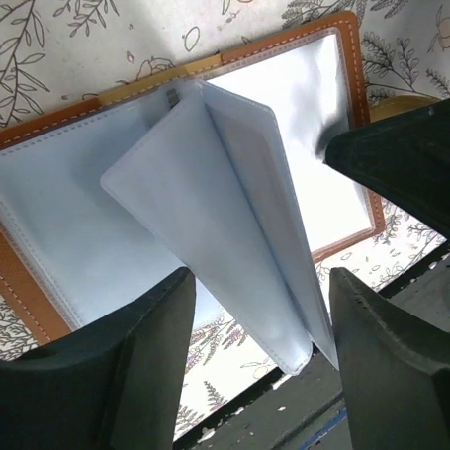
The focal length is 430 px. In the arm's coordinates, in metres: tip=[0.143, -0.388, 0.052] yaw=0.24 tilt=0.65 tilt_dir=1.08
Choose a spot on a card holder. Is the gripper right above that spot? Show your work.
Card holder: at (46, 203)
Where the gripper would land: (253, 259)
Offset right in the image ≈ -0.064 m
Offset up in the image ≈ 0.022 m
Image right, in the arm's axes = (cos(yaw), sin(yaw)) = (cos(0.24), sin(0.24)) = (0.971, 0.238)
Image up, in the arm's axes = (-sin(yaw), cos(yaw)) = (-0.238, 0.971)
Move = offset right × image right + offset up × image up = -0.064 × (0.971, 0.238) + 0.022 × (-0.238, 0.971) = (-0.067, 0.006) m
New position = tip + move = (0.143, -0.388) + (-0.067, 0.006) = (0.076, -0.382) m
Length of the move = √((-0.067)² + 0.006²) = 0.067 m
Lined up (within 0.02 m)? 0.067 ≥ 0.02, so no
